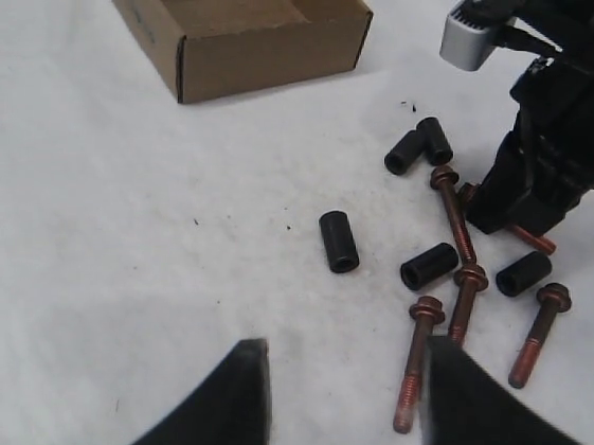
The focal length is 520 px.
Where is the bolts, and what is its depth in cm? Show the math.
Position in the image: (415, 348)
Edges: (409, 431), (429, 296)
Span in pixels = √((429 - 409)² + (431 - 296)²) = 136 px
Real span ≈ 7.0 cm
Depth = focal length × real span / span in pixels = 520 × 7.0 / 136 = 26.8 cm
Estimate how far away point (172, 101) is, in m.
0.346
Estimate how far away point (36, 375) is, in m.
0.226
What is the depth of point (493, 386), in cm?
9.2
